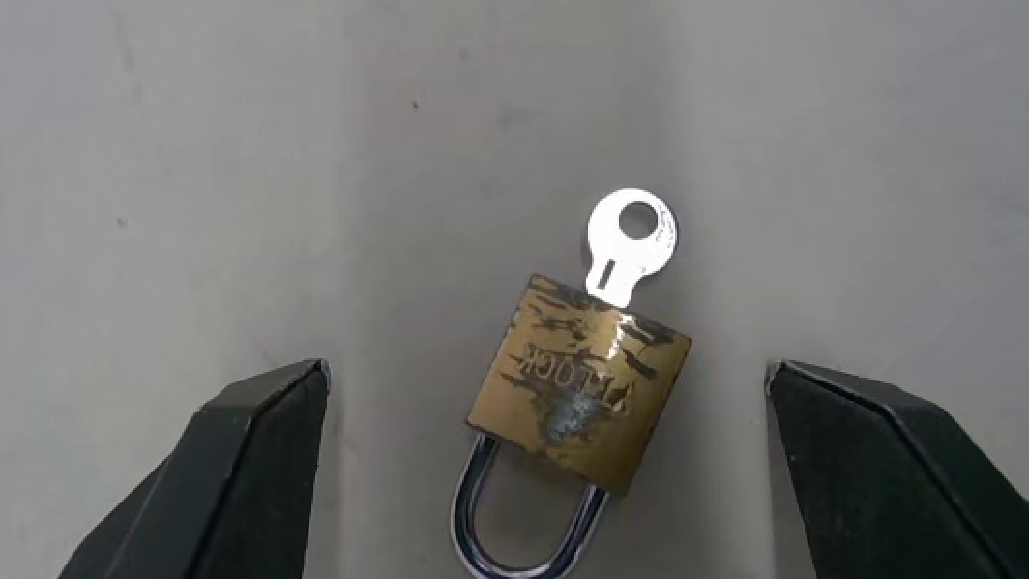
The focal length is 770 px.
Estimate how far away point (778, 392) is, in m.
0.097
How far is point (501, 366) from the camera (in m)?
0.099
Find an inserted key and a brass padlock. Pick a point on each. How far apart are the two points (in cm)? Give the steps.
Inserted key: pixel (629, 243), depth: about 10.2 cm
Brass padlock: pixel (575, 392), depth: about 9.6 cm
Offset in the image plane: about 2.1 cm
Depth offset = 10.2 - 9.6 = 0.6 cm
Total distance = sqrt(offset in the image plane^2 + depth offset^2) = sqrt(2.1^2 + 0.6^2) = 2.2 cm
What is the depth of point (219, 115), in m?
0.114
